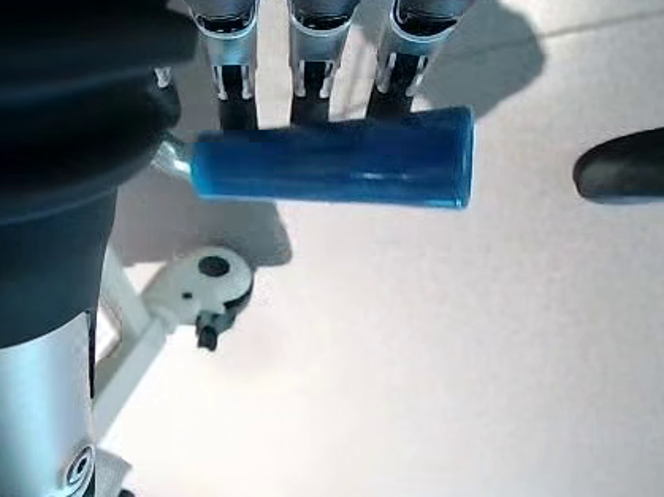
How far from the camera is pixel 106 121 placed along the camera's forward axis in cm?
6.8

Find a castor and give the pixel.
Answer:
[206,280]

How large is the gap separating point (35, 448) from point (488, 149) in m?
0.471

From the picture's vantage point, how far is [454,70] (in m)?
0.486

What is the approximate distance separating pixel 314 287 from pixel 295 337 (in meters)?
0.099

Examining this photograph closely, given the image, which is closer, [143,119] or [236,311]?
[143,119]

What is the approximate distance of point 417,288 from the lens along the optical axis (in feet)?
2.034

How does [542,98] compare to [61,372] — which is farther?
[542,98]

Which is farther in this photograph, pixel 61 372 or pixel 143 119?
pixel 61 372

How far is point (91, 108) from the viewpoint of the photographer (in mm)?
65

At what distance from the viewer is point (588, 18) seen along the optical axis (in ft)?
1.470

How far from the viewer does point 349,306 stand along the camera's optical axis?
649 millimetres

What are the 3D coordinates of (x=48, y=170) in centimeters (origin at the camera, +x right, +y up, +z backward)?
(-3.8, 1.1, -6.3)

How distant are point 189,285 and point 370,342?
254 millimetres

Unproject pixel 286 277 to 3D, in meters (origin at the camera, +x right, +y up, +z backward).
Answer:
(-0.059, -0.038, -0.637)

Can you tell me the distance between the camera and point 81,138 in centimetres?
6.5

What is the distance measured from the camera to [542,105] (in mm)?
496
